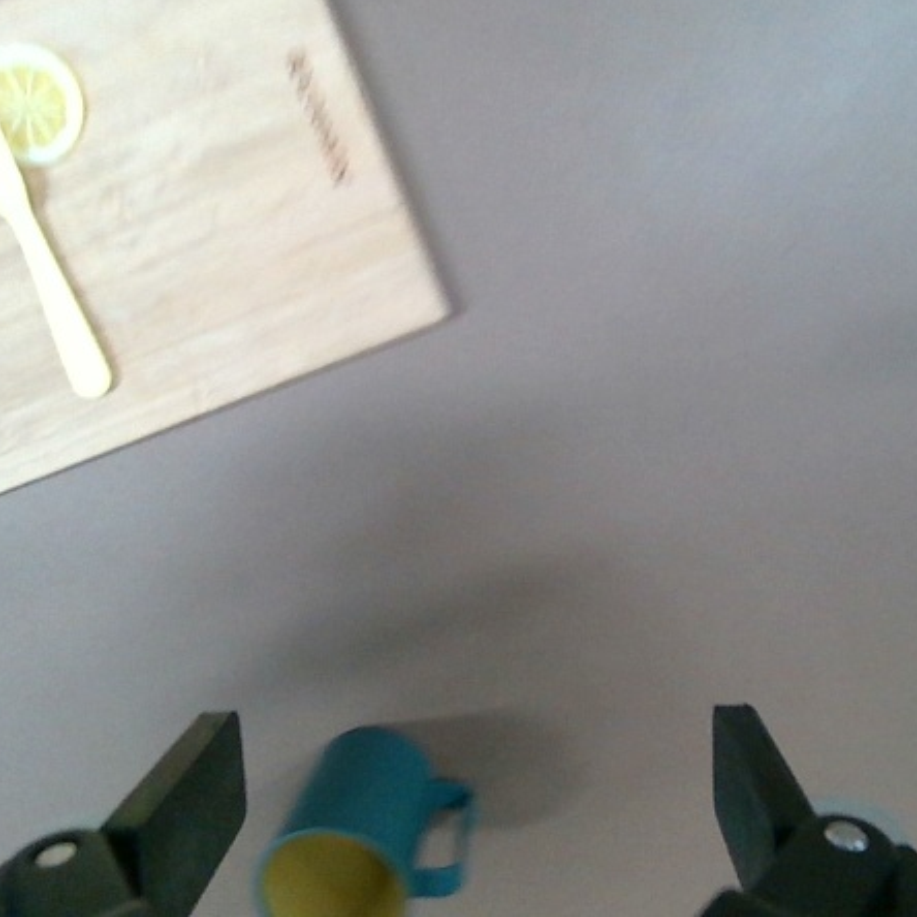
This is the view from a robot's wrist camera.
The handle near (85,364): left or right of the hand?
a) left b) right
a) left
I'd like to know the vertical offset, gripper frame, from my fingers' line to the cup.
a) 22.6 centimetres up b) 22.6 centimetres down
b) 22.6 centimetres down
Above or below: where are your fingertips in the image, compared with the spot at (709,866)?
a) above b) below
a) above
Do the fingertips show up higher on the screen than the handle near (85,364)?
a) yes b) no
b) no
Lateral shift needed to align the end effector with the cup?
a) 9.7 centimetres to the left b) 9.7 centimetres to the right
a) 9.7 centimetres to the left
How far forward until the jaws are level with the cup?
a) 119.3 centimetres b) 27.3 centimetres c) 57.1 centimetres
b) 27.3 centimetres
